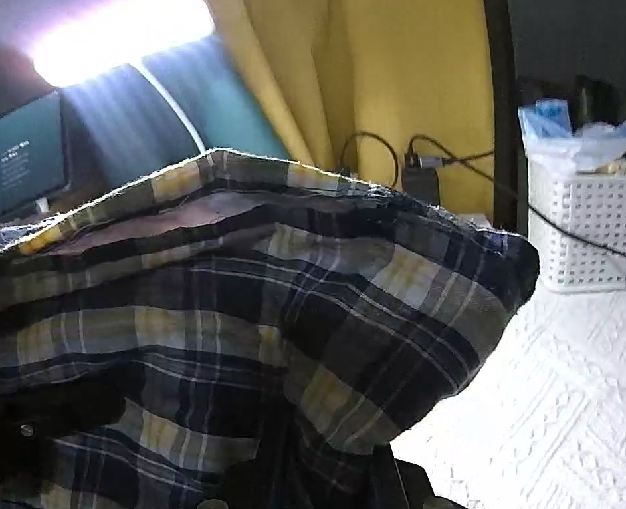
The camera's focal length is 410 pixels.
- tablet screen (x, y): [7, 164]
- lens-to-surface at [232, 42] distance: 32.1 centimetres
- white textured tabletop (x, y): [625, 438]
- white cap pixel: white cap not visible
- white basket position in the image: [581, 231]
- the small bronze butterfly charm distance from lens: not visible
